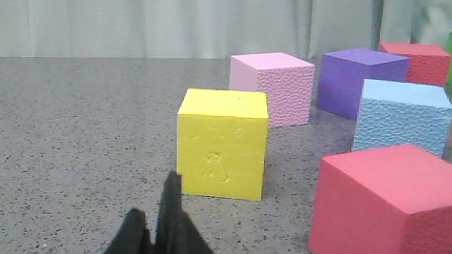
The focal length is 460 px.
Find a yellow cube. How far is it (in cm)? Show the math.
Location: (223, 143)
Edges: (217, 197), (225, 90)
Size in the image = √((225 − 217)² + (197 − 90)²) = 107 px
Real size ≈ 8.0 cm
Depth = focal length × real size / size in the image = 460 × 8.0 / 107 = 34.4 cm
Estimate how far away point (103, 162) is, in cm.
38.5
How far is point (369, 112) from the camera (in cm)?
35.1
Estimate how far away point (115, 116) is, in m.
0.489
